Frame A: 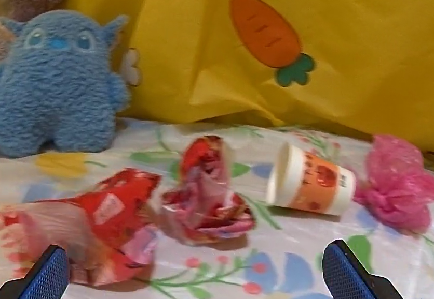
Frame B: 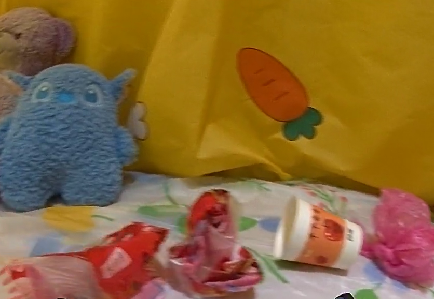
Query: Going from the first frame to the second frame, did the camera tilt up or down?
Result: Up
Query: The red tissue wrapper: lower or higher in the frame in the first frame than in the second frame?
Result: Higher
